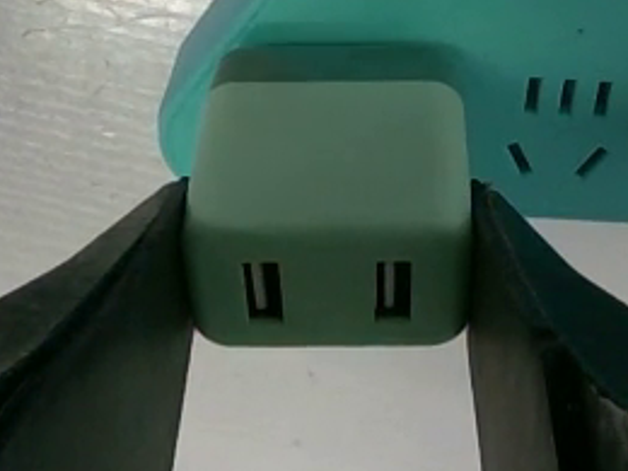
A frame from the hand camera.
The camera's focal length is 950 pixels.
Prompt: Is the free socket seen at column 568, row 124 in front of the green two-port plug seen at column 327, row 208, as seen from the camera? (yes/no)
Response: no

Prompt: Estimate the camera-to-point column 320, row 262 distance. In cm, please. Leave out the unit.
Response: 13.2

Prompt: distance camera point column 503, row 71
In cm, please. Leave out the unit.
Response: 16.2

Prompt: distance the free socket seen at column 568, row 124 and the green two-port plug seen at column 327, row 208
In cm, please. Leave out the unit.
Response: 6.0

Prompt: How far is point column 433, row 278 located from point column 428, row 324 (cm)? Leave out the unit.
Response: 0.9

